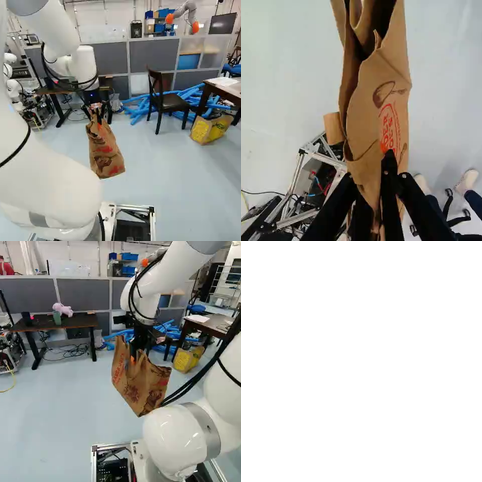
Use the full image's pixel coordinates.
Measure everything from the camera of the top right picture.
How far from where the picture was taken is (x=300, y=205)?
2.190 ft

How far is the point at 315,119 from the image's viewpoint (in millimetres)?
1094

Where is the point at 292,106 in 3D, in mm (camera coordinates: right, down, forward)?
(-565, -117, 1087)

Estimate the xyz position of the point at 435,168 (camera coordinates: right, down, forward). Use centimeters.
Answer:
(71.1, 46.2, 104.5)

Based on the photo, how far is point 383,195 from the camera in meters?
0.102

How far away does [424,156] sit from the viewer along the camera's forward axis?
103.5 cm

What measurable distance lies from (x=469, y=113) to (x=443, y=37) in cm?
62.7

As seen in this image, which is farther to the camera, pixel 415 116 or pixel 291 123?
pixel 291 123

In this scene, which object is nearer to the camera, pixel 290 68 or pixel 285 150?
pixel 290 68

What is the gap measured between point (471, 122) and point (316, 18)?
4.742 ft

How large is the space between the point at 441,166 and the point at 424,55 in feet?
3.225

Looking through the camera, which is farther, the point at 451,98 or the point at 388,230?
the point at 451,98

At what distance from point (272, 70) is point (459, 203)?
2152 millimetres

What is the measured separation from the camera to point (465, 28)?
0.758 m

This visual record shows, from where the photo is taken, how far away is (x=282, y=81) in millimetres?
1049

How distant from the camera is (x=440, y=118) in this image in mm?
933

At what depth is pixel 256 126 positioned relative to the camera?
3.837 ft

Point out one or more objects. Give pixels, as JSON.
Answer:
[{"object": "bag", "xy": [379, 100]}]
